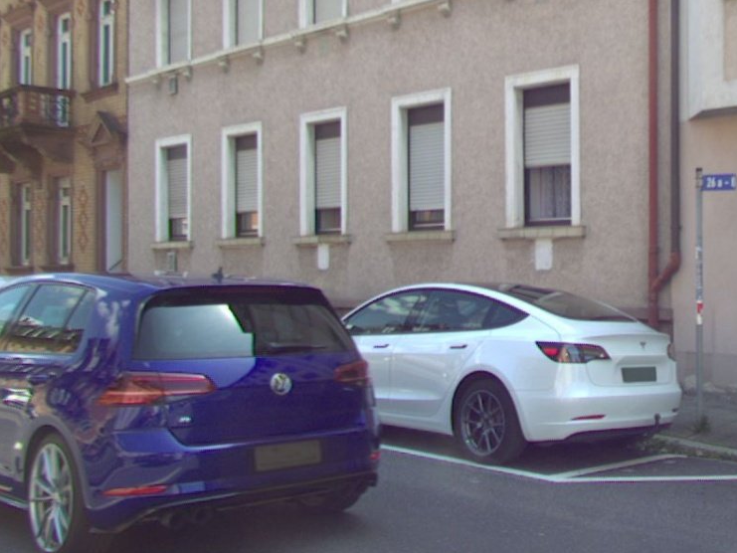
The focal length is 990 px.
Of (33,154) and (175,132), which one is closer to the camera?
(175,132)

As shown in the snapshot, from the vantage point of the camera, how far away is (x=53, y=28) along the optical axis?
80.9 feet

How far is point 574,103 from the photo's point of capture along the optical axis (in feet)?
39.6

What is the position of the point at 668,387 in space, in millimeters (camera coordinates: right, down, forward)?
(2419, 879, 7764)

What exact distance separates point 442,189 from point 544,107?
2.21 m

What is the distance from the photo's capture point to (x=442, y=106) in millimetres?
14345

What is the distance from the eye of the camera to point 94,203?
74.7ft

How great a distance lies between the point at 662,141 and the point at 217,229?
9.85m

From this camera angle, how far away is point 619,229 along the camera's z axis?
1153 cm

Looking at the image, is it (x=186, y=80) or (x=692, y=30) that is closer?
(x=692, y=30)

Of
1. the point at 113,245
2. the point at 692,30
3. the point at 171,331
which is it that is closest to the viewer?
the point at 171,331

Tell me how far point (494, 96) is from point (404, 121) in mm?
2007

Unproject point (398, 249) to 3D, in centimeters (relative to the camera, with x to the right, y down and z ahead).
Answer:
(47, -40, 1480)

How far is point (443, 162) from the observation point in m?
14.3

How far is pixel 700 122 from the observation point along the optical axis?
34.8 ft

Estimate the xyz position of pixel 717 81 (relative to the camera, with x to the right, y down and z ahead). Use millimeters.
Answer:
(3626, -1977, 9839)

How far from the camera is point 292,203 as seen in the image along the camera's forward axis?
17.0 metres

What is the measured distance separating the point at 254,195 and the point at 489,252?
6.18 m

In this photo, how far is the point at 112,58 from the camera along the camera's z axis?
22.1 m

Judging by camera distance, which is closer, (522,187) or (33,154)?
(522,187)

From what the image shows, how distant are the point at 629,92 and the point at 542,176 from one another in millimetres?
2198

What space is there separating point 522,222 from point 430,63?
2843 millimetres

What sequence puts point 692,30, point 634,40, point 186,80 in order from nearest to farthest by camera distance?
point 692,30
point 634,40
point 186,80
